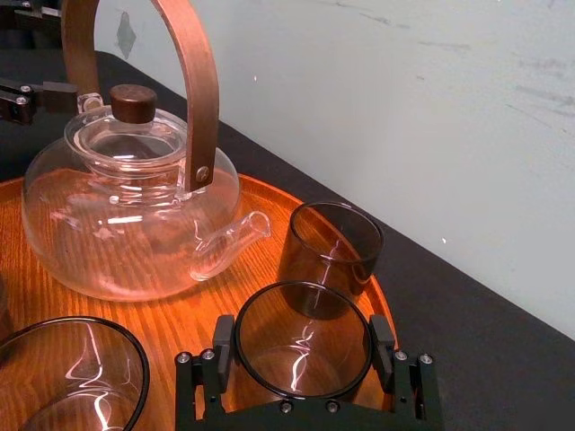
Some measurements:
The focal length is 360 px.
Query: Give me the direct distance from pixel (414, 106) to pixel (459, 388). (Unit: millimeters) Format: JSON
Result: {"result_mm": 237}
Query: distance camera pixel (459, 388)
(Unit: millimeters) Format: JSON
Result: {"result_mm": 231}
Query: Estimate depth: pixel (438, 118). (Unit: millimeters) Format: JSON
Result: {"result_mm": 315}
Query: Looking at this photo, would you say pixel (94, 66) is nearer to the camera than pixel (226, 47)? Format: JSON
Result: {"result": true}
